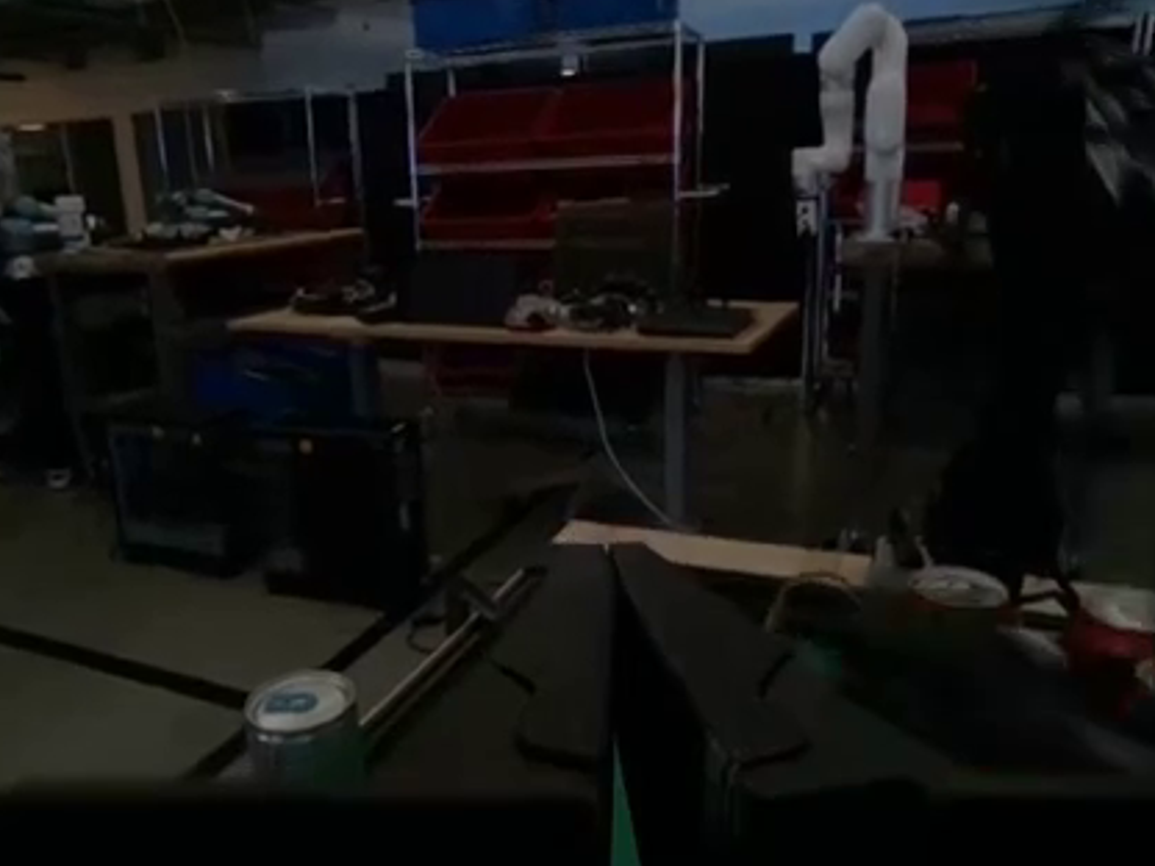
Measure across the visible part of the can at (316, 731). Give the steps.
Real span ≈ 5.3 cm
Endpoints: (245, 731), (359, 731)
Apparent span = 359 - 245 = 114 px
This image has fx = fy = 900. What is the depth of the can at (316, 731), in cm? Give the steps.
Depth = focal length * real span / apparent span = 900 * 5.3 / 114 = 41.8 cm
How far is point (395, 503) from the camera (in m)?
2.641
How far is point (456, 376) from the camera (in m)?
3.636
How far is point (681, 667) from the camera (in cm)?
7.3
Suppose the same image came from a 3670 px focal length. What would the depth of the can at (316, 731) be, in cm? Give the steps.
Depth = focal length * real span / apparent span = 3670 * 5.3 / 114 = 170.6 cm
